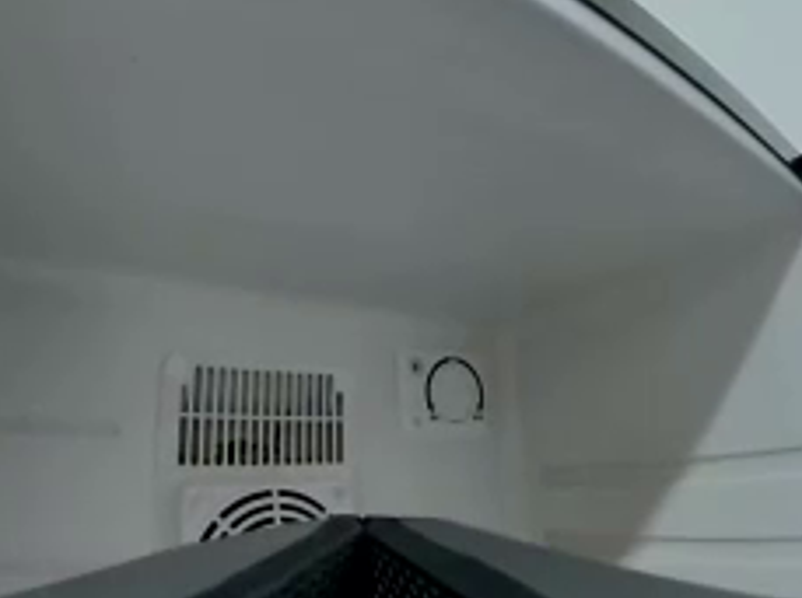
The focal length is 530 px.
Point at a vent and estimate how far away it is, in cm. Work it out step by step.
Location: (260, 410)
Edge pixels: (260, 368), (260, 466)
Apparent span = 466 - 368 = 98 px
Actual span ≈ 4.8 cm
Depth = focal length × actual span / apparent span = 530 × 4.8 / 98 = 26.0 cm
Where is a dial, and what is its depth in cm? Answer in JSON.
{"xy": [453, 389], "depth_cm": 31.4}
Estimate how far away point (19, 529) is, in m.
0.184
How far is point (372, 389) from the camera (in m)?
0.287
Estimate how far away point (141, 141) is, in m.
0.145
